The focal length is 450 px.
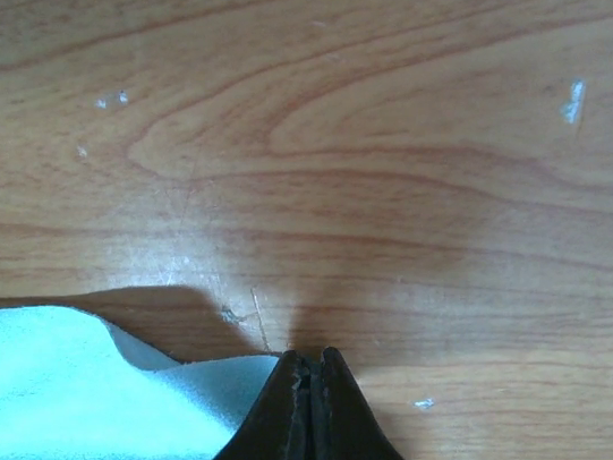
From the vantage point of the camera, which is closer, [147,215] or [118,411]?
[147,215]

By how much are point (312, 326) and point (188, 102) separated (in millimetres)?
51

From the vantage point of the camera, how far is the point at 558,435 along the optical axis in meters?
0.10

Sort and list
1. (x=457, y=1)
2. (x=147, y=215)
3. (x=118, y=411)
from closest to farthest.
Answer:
(x=457, y=1) → (x=147, y=215) → (x=118, y=411)

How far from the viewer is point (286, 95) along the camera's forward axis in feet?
0.24

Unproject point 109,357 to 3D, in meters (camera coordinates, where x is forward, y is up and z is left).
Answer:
(0.101, -0.029, 0.045)

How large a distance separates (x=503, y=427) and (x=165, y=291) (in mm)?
82

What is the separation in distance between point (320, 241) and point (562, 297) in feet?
0.16

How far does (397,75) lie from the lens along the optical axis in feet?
0.23

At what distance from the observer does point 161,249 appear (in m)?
0.09

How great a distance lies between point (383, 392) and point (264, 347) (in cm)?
2.9

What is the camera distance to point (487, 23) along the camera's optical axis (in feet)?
0.22

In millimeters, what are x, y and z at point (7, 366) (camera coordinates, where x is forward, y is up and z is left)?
(105, -32, 71)

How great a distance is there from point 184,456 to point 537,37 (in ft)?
0.39

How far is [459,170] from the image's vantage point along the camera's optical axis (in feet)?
0.25

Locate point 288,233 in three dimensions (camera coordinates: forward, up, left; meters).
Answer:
(0.085, -0.001, 0.003)

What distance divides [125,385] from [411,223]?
76mm

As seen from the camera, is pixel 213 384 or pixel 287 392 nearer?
pixel 287 392

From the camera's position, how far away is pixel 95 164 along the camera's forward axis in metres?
0.08

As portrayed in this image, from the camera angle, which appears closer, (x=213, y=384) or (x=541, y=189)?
(x=541, y=189)

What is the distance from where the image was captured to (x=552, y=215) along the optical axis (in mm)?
79

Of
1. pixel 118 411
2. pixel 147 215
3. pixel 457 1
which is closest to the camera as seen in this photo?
pixel 457 1

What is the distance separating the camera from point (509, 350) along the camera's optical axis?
0.09 meters
